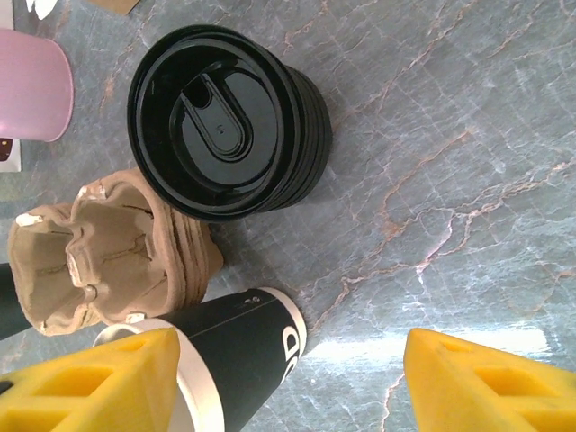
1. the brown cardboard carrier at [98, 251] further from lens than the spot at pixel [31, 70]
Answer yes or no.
No.
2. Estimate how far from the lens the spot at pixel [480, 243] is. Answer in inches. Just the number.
7.3
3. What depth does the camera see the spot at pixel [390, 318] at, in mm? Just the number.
216
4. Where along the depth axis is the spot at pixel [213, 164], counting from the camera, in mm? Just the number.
189
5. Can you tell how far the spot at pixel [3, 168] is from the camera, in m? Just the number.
0.412
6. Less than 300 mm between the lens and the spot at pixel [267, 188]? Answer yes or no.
Yes.
